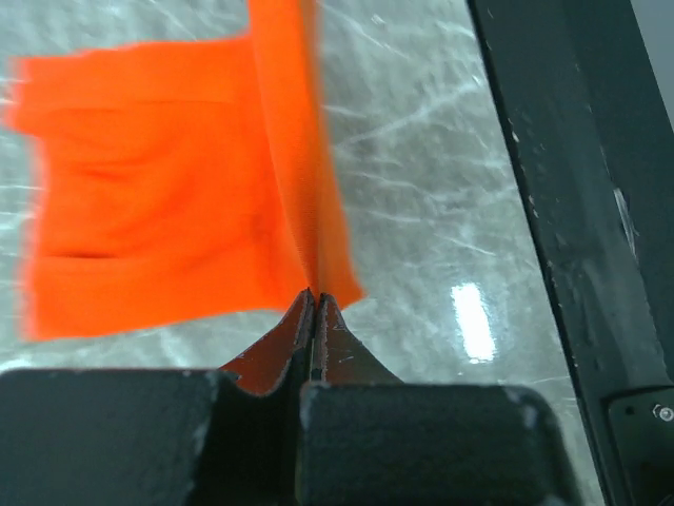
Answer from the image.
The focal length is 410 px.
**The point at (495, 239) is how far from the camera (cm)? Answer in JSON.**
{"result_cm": 32.8}

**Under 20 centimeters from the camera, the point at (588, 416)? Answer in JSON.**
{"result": false}

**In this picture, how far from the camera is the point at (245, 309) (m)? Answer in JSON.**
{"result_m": 0.336}

